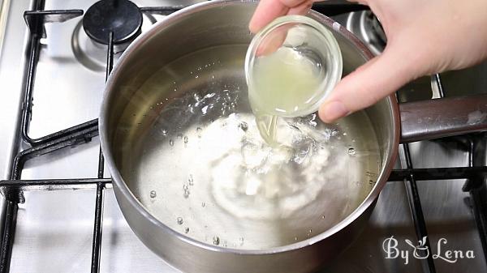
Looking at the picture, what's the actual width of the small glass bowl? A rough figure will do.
0.07 m.
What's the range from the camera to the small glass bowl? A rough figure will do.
0.57 m.
